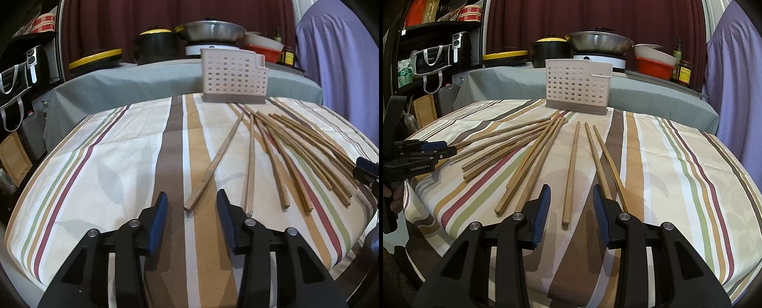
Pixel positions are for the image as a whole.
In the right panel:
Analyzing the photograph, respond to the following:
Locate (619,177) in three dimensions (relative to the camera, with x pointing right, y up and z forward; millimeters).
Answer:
(57, -29, 172)

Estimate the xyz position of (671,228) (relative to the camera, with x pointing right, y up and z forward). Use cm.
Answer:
(5.4, -4.1, 6.0)

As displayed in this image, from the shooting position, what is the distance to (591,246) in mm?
106

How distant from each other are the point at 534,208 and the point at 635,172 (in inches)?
5.91

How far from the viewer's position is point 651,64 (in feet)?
1.584

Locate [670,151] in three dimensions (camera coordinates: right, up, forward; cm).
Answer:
(18.9, 0.5, 24.2)

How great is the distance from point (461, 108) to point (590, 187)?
0.610m

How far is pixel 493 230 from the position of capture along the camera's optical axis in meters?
0.068

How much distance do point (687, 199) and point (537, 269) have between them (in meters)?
0.187

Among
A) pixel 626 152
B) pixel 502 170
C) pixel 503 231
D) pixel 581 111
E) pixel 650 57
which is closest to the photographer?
pixel 503 231

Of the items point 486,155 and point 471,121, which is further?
point 471,121

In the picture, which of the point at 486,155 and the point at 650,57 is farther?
the point at 650,57

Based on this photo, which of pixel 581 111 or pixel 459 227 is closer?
pixel 459 227

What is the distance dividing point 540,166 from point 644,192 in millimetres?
134

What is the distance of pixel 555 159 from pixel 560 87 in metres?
0.264

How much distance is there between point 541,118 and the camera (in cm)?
34.7

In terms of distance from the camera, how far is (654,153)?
232 millimetres

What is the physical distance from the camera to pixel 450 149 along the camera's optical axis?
188 millimetres

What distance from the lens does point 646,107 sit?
480 mm

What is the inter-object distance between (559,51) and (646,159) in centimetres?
68.4

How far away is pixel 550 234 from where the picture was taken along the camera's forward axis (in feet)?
0.377

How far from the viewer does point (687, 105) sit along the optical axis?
1.347ft

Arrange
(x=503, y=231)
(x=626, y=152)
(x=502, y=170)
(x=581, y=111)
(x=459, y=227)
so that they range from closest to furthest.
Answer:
(x=503, y=231) → (x=459, y=227) → (x=502, y=170) → (x=626, y=152) → (x=581, y=111)
